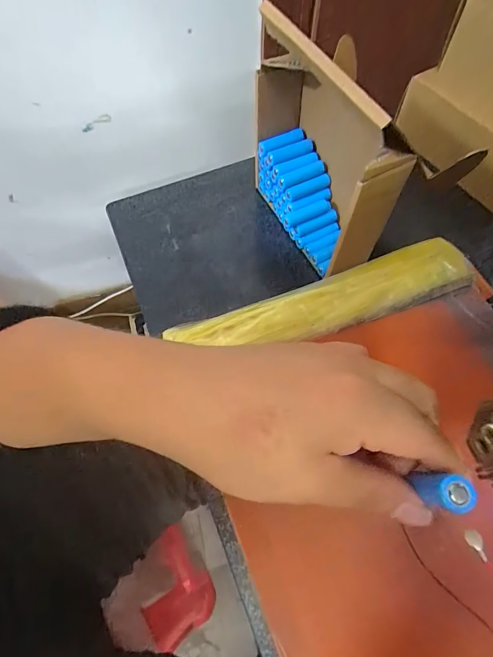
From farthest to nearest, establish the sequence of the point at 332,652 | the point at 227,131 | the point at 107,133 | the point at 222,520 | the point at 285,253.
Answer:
the point at 227,131
the point at 107,133
the point at 285,253
the point at 222,520
the point at 332,652

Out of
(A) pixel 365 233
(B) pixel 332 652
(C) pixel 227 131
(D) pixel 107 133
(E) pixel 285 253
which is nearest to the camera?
(B) pixel 332 652

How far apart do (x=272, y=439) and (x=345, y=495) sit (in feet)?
0.146

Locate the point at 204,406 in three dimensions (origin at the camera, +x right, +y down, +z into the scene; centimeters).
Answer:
(-1.8, 3.3, 14.7)

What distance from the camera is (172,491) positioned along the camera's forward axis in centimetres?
40.5

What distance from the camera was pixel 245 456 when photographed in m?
0.141

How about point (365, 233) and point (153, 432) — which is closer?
point (153, 432)

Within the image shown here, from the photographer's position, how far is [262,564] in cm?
17.5

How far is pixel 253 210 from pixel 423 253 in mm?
228

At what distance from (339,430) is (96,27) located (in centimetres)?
48.4

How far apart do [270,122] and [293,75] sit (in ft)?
0.206

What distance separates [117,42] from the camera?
1.352ft

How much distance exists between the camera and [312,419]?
0.427 feet

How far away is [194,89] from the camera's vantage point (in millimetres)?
560

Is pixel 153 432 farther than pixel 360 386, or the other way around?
pixel 153 432

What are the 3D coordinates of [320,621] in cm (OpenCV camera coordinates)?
(3.5, 13.9, 16.4)

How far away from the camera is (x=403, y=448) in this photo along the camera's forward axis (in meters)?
0.138

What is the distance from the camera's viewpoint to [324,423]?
5.13 inches

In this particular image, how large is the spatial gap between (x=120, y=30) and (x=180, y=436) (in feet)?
1.516

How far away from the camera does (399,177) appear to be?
267 millimetres

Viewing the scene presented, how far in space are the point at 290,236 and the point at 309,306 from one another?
0.627 feet

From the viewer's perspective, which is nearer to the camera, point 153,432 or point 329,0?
point 153,432

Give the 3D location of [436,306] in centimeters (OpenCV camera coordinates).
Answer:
(12.5, -1.5, 22.8)
